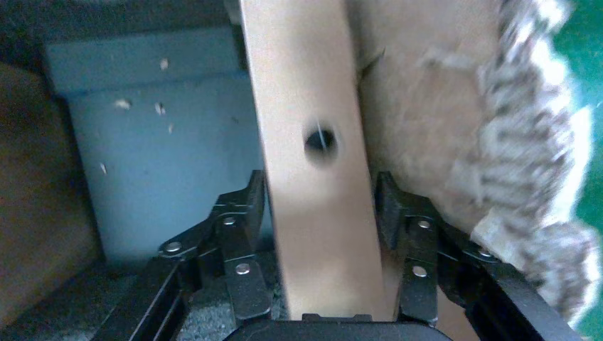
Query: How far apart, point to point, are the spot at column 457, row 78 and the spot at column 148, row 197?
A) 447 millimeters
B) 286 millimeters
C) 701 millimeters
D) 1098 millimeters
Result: B
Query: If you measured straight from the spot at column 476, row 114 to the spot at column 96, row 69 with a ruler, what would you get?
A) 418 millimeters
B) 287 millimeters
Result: B
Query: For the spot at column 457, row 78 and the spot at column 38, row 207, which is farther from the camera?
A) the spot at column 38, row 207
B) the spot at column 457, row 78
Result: A
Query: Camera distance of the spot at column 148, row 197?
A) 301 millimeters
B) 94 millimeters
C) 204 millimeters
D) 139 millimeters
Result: A
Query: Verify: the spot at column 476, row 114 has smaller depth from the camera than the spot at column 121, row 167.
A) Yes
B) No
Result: A
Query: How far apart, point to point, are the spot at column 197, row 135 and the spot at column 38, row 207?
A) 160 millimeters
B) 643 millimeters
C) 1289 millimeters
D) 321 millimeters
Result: A
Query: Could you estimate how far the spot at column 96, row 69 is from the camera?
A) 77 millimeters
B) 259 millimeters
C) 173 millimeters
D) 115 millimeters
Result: B
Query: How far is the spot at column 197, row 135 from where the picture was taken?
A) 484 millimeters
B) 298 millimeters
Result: B
